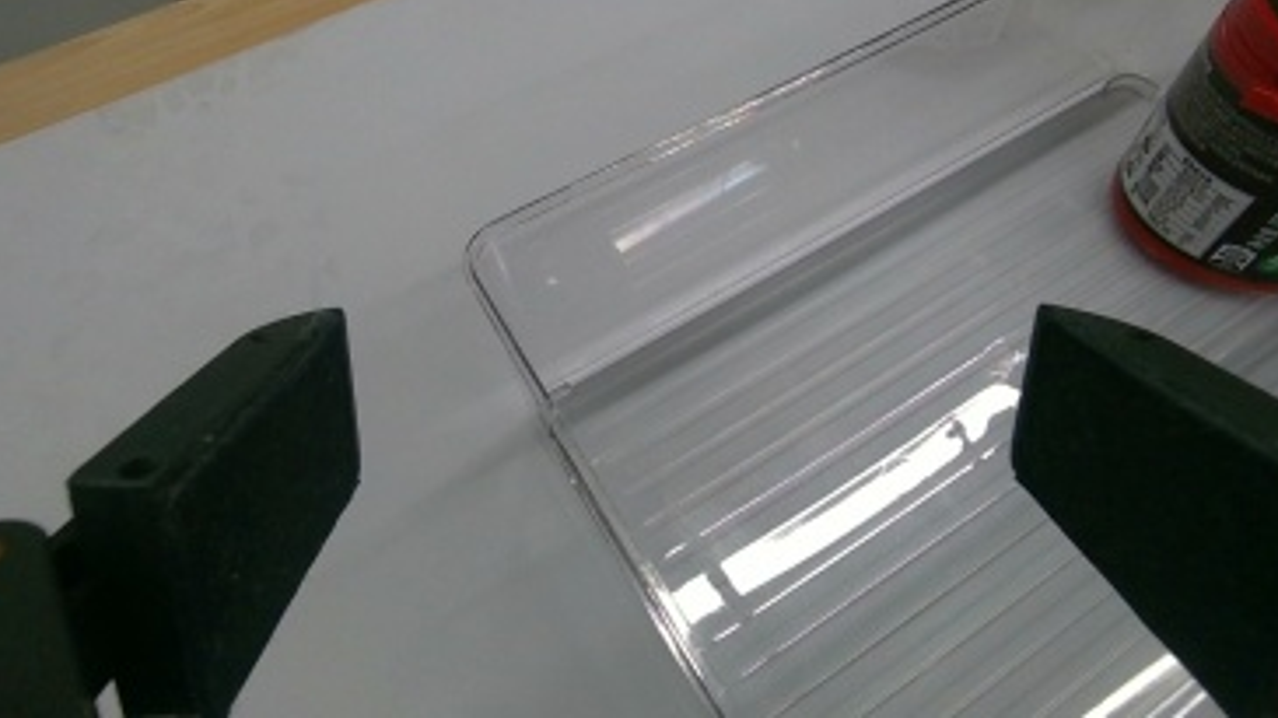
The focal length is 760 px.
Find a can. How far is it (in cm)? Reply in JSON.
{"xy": [1227, 183], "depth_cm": 19.9}
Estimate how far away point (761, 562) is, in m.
0.195
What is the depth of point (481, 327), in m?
0.243
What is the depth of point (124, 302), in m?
0.262
